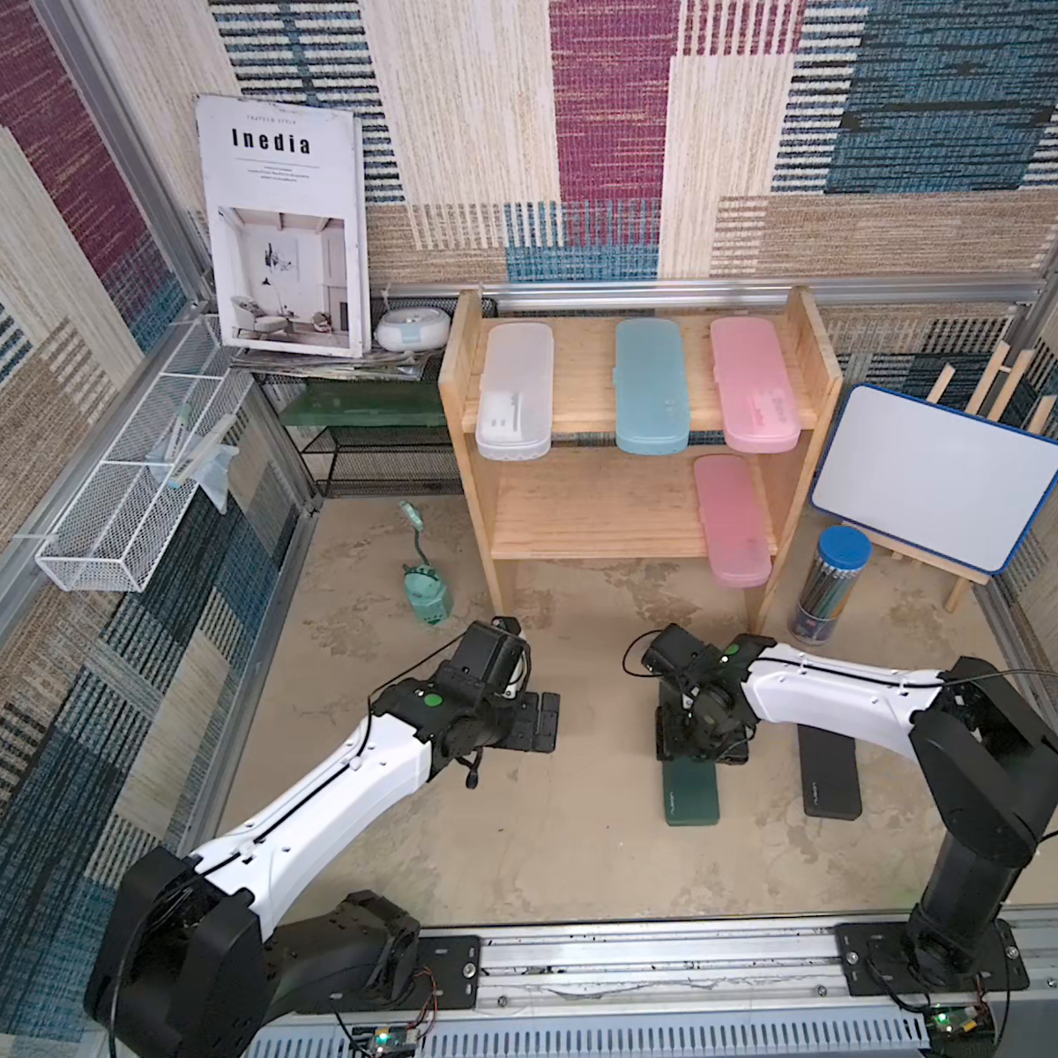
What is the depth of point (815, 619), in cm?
96.3
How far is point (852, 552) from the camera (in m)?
0.878
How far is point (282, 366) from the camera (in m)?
0.811
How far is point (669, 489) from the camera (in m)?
0.931
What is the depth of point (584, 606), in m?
1.072
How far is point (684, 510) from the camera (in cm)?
90.6
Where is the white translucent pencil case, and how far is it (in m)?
(517, 390), 0.702 m
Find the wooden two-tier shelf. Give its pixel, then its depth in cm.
(619, 439), 66.2 cm
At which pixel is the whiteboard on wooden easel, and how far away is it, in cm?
(875, 478), 96.7 cm
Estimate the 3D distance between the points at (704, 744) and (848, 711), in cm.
27.0
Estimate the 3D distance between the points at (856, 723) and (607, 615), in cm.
54.7
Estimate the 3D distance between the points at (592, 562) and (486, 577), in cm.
26.4
